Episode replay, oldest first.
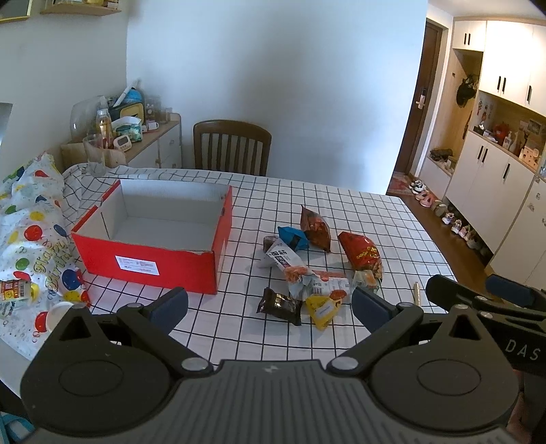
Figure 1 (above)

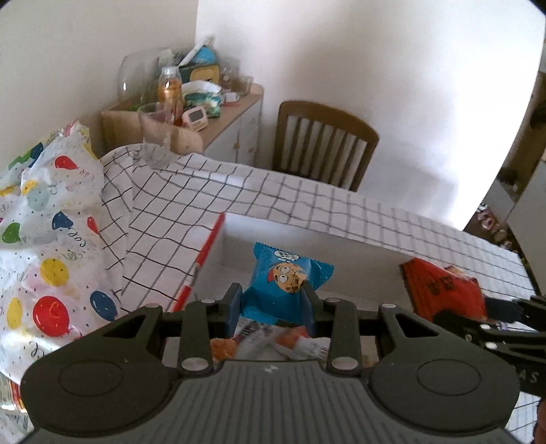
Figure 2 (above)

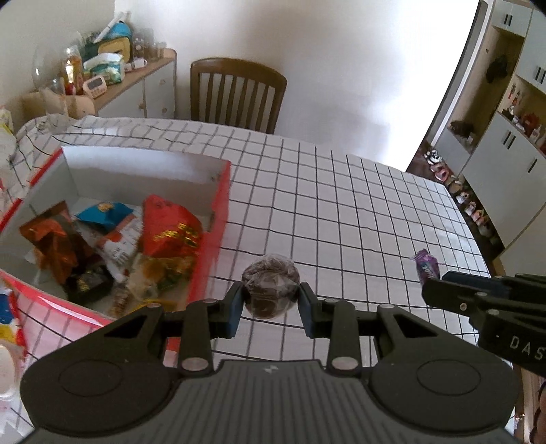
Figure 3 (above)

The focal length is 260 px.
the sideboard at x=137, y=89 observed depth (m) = 0.69
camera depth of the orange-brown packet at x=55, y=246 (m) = 0.21
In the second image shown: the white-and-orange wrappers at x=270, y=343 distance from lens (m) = 0.28
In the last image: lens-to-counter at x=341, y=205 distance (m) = 0.44
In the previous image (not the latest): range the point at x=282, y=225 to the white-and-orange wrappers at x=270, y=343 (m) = 0.14
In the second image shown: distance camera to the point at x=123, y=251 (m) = 0.35
